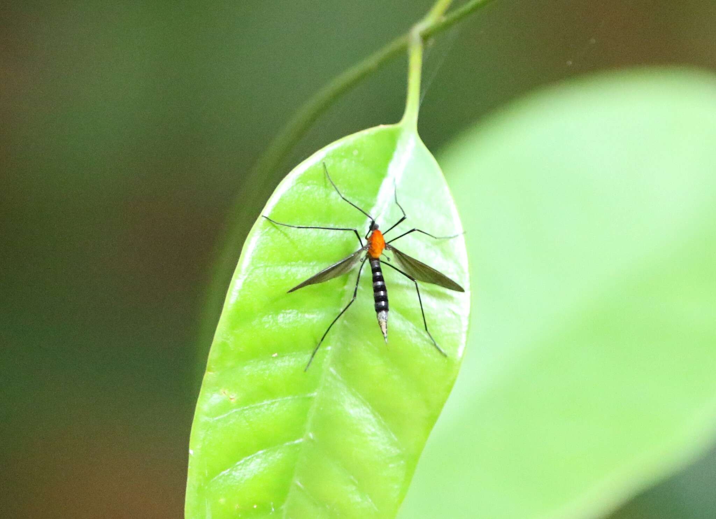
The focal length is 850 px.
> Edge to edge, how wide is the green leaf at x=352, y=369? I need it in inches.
1 in
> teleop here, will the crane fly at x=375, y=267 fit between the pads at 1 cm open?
no
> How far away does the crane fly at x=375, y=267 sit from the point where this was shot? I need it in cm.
11 cm
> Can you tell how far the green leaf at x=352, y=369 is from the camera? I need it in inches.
4 in
